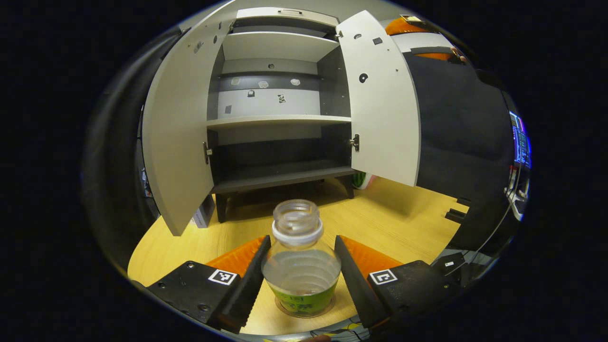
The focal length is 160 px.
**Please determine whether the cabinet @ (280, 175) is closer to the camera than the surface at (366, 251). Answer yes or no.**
No

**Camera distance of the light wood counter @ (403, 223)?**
Close to 35.8 centimeters.

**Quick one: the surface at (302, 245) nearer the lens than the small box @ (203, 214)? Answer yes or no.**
Yes

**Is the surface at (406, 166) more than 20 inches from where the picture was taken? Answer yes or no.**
No

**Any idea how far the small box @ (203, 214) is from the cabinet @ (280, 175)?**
Close to 28.7 centimeters.

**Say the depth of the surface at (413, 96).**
Roughly 22.8 centimeters.

